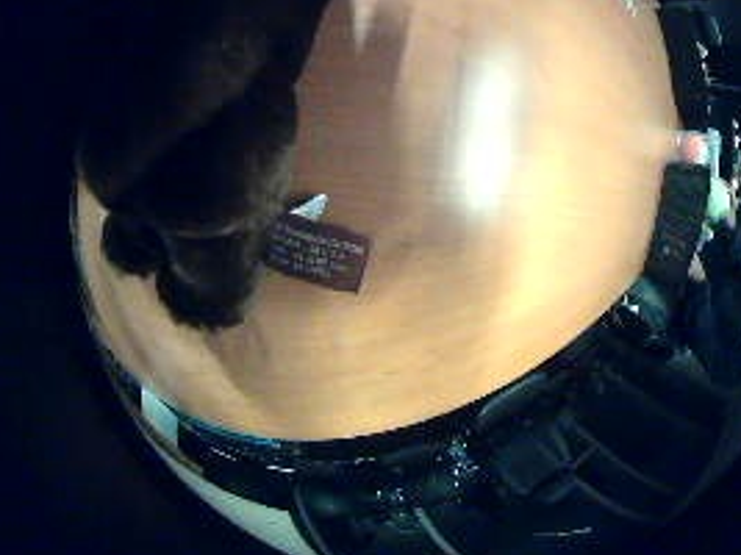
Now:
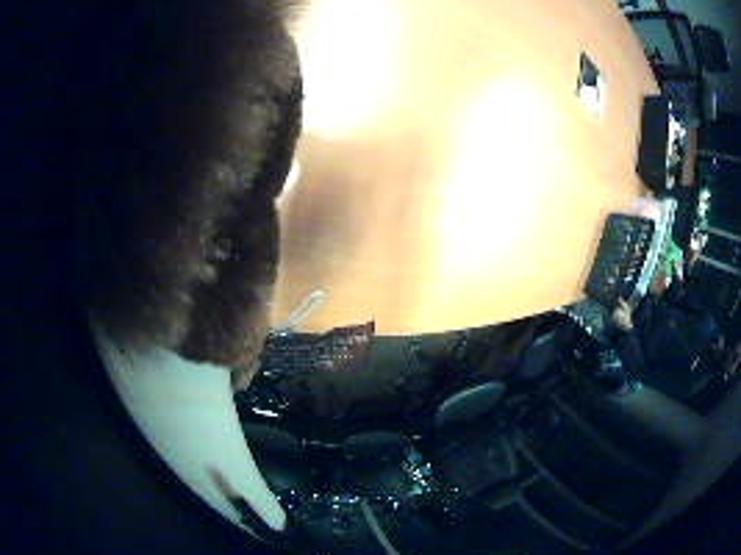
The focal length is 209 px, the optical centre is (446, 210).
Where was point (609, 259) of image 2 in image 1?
[671, 216]
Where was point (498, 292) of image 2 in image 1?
[547, 323]
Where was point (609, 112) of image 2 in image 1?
[636, 12]
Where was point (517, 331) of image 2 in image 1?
hidden
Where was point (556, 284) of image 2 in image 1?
[619, 269]
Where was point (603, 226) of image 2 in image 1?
[659, 171]
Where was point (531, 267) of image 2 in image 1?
[595, 262]
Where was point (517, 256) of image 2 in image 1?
[578, 253]
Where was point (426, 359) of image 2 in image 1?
hidden
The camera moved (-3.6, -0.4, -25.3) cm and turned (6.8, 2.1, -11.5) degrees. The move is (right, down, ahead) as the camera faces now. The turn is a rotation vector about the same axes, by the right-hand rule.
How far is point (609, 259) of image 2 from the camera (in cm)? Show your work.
In image 1: (671, 216)
Lens distortion: too large to triangulate
Estimated depth ≈ 63.1 cm
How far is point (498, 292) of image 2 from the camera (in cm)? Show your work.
In image 1: (547, 323)
Lens distortion: too large to triangulate
Estimated depth ≈ 46.4 cm
